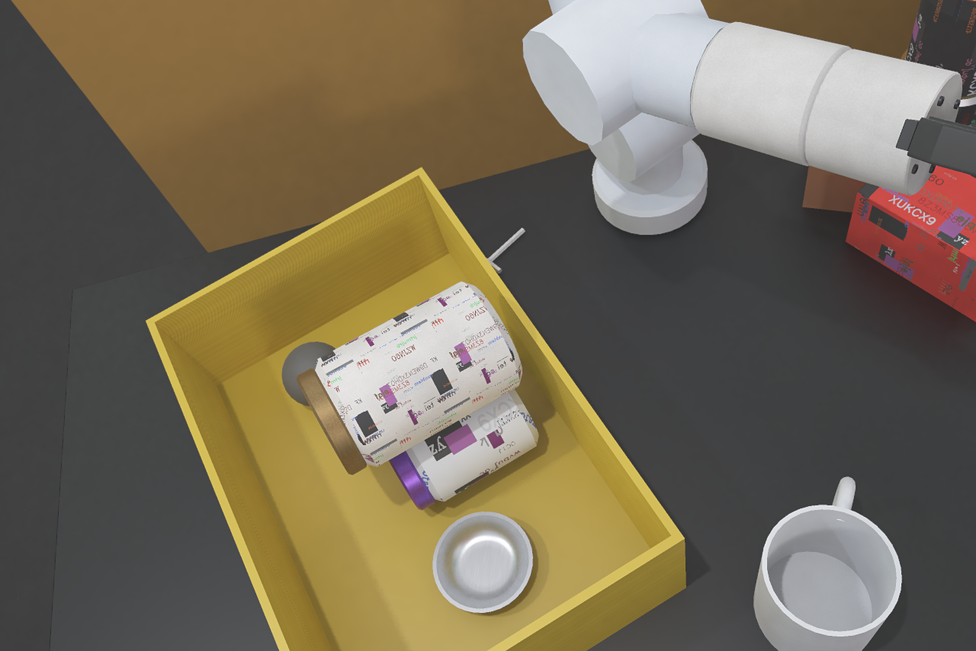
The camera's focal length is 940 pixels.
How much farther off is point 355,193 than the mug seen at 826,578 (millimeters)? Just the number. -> 696
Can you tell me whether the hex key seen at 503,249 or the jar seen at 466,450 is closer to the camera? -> jar
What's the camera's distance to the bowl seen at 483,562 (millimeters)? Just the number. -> 727
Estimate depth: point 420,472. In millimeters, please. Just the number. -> 710
